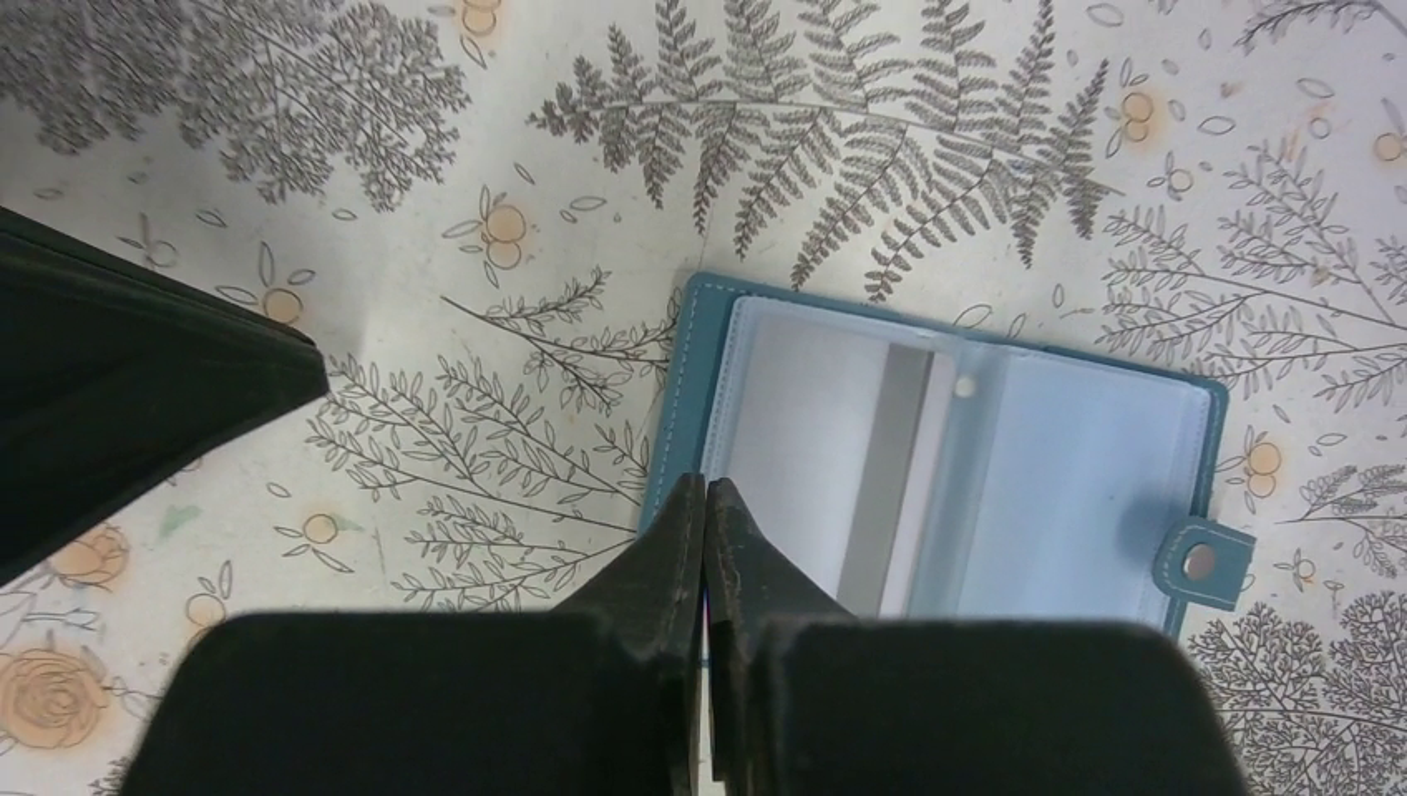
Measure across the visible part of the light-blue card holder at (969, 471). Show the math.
Physical size ≈ 16.9 cm
Opposite edges: (662, 418), (1252, 542)
Apparent size = √((1252 - 662)² + (542 - 418)²) = 603 px
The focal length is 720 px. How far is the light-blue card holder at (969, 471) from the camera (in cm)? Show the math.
Distance from the camera = focal length × physical size / apparent size = 720 × 16.9 / 603 = 20.2 cm
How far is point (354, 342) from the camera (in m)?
0.185
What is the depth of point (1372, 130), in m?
0.206
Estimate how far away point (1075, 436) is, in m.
0.203
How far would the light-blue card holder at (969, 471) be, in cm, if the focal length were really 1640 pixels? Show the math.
Distance from the camera = focal length × physical size / apparent size = 1640 × 16.9 / 603 = 46.0 cm
